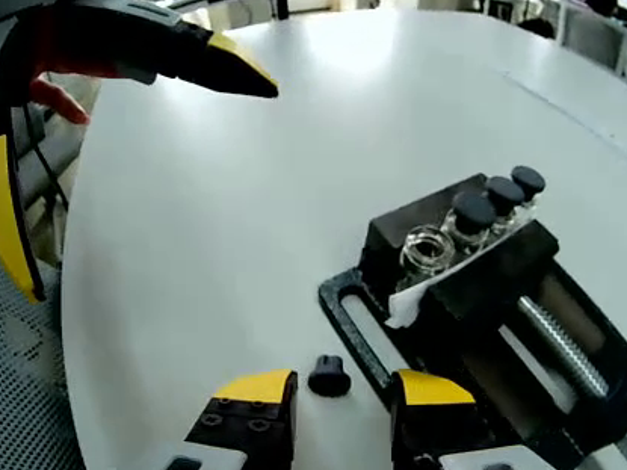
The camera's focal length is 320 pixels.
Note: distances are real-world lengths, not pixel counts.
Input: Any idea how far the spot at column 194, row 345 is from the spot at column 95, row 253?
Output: 4.4 inches
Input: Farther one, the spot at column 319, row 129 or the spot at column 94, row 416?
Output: the spot at column 319, row 129
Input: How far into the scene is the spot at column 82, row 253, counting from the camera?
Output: 7.7 inches
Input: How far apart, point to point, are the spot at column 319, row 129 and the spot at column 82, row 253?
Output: 8.9 inches
